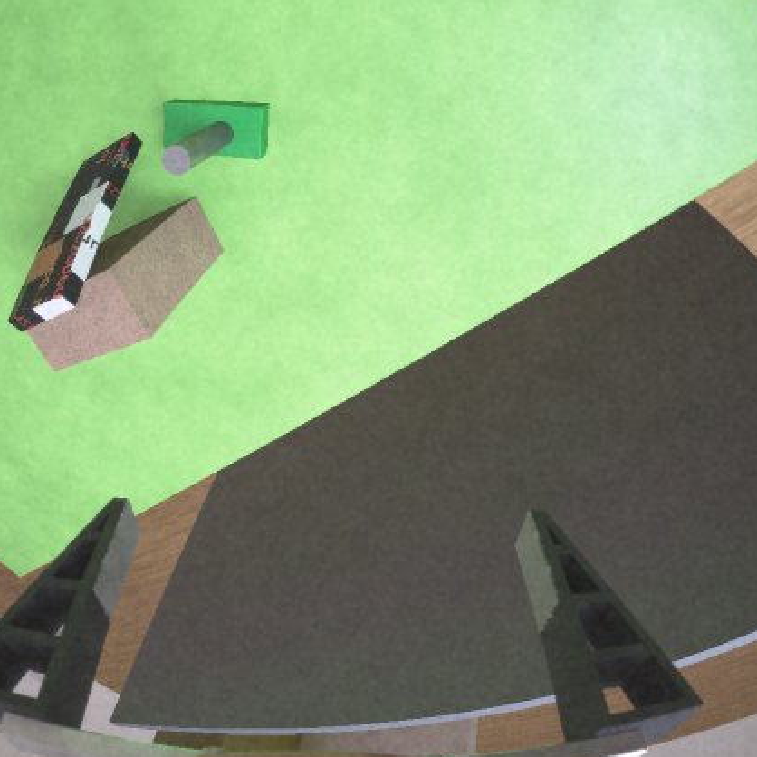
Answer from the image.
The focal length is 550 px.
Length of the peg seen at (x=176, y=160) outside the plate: 2.6 inches
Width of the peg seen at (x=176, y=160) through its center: 0.7 inches
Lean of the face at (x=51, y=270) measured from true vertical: 23°
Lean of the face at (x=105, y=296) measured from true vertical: 90°
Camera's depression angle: 52°
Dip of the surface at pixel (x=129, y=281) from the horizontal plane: 89°
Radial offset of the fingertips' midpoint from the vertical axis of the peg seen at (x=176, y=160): 4.9 inches
